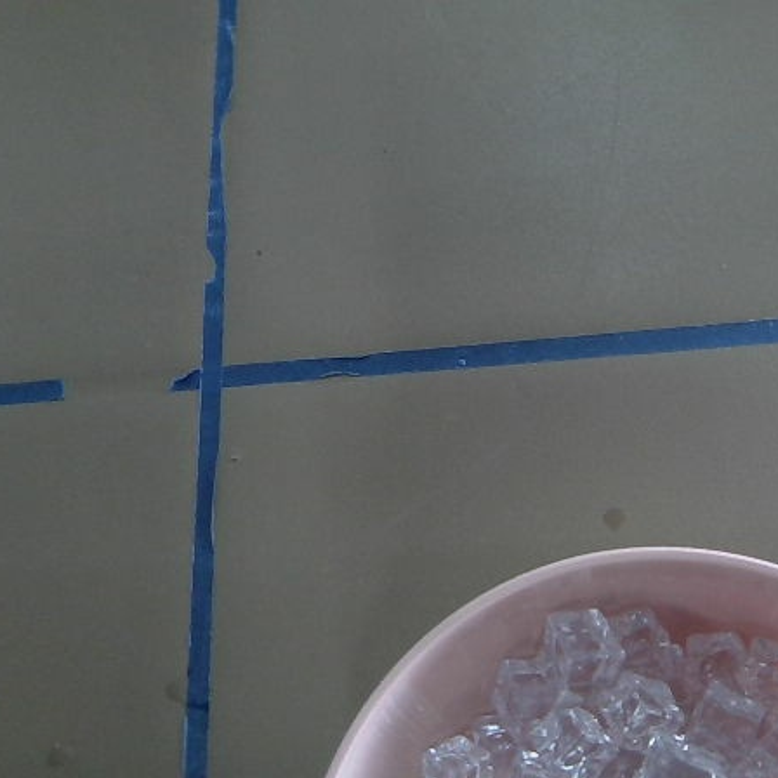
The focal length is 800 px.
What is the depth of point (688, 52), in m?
0.36
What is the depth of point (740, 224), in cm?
34.2
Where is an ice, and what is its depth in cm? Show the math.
Position in the image: (579, 641)
Edge pixels: (580, 612), (586, 690)
Span in pixels = sqrt((586 - 580)**2 + (690 - 612)**2) = 78 px
Physical span ~ 2.6 cm
Distance = focal length * physical span / span in pixels = 800 * 2.6 / 78 = 26.7 cm
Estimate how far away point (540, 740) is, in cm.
26.8
